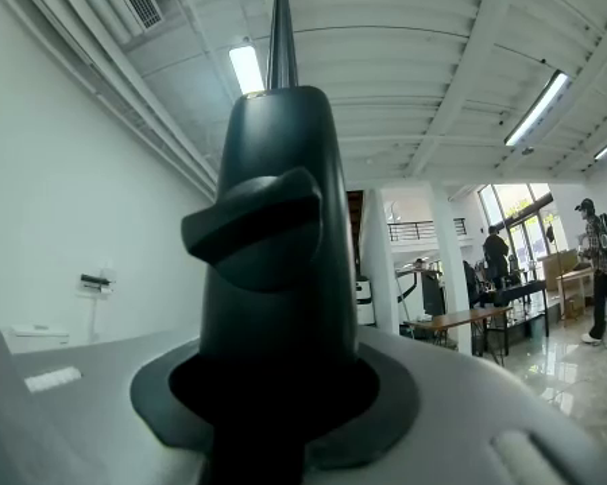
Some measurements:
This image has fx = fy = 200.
The spot at pixel (413, 158) has a depth from the camera of 256 cm.
In the depth comparison of the spot at pixel (387, 286) and the spot at pixel (142, 247), the closer one is the spot at pixel (142, 247).
Of the spot at pixel (327, 76) and the spot at pixel (352, 96), the one farther from the camera is the spot at pixel (352, 96).
Along the camera's viewing axis, the spot at pixel (451, 220) is 253 cm out.
As the crow flies, the spot at pixel (142, 247) to the spot at pixel (352, 96) is 249 cm.
The depth of the spot at pixel (145, 72) is 105 cm.
